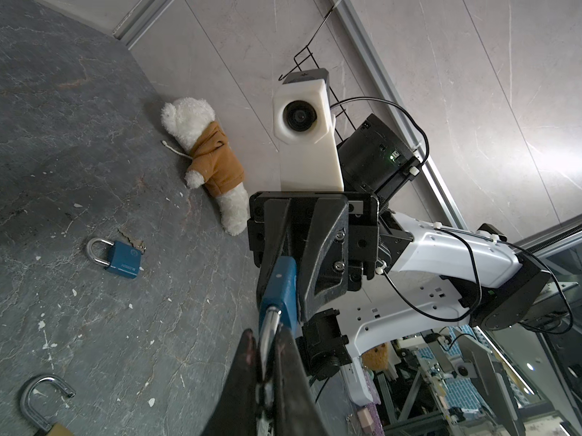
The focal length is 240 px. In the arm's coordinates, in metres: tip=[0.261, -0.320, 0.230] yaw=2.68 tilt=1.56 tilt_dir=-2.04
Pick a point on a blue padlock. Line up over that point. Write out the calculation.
Blue padlock: at (123, 261)
Going straight down, the gripper lands: below the image
Error right in the image ≈ -0.028 m
Error up in the image ≈ 0.176 m
Image right, in the arm's axes = (cos(yaw), sin(yaw)) = (cos(2.68), sin(2.68)) = (-0.895, 0.445)
Image up, in the arm's axes = (-sin(yaw), cos(yaw)) = (-0.445, -0.895)
Move = error right × image right + error up × image up = -0.028 × (-0.895, 0.445) + 0.176 × (-0.445, -0.895) = (-0.053, -0.170) m
Goal = tip + move = (0.261, -0.320) + (-0.053, -0.170) = (0.208, -0.490) m
Length of the move = √((-0.053)² + (-0.170)²) = 0.178 m
Lined up already (within 0.02 m)? 0.178 ≥ 0.02, so no
